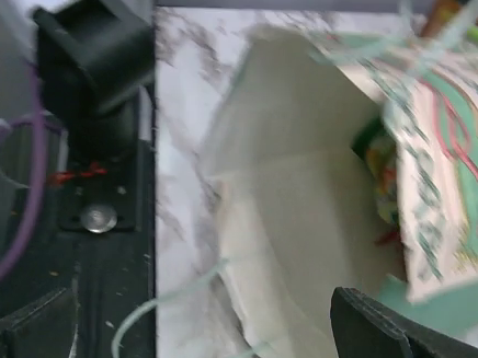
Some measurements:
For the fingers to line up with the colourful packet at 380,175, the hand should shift 15.2 centimetres right.
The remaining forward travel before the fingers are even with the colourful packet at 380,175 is 21.0 centimetres.
